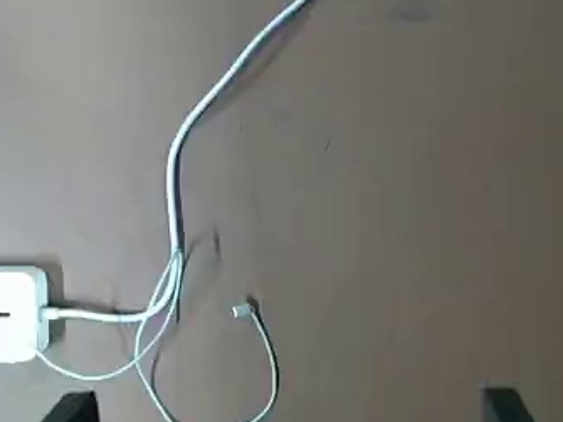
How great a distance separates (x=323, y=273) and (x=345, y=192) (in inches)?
3.25

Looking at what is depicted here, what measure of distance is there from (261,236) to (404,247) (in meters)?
0.14

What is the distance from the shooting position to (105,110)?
644 mm

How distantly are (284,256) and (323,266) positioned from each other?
0.04 metres

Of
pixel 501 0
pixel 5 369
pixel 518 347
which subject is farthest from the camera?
pixel 5 369

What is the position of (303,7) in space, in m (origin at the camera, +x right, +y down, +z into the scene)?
(0.021, -0.196, 0.616)

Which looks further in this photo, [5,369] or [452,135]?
[5,369]

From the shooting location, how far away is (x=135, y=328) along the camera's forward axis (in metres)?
0.67

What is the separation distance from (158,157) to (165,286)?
0.13 m

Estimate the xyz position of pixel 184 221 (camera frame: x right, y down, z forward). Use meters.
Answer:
(-0.094, 0.009, 0.651)

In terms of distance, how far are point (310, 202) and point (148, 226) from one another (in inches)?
6.31

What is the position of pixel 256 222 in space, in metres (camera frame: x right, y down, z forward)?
(-0.024, 0.011, 0.645)

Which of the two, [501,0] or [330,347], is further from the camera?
[330,347]

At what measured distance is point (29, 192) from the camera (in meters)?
0.66

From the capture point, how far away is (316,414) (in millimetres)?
663

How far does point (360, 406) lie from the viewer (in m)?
0.66

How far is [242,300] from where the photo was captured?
65.6 cm

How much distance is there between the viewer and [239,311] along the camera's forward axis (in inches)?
25.86

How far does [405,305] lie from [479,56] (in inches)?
9.98

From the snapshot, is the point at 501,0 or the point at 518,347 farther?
the point at 518,347

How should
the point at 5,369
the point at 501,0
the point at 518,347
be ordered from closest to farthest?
the point at 501,0
the point at 518,347
the point at 5,369

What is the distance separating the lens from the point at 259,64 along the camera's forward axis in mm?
627

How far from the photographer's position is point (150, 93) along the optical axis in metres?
0.64
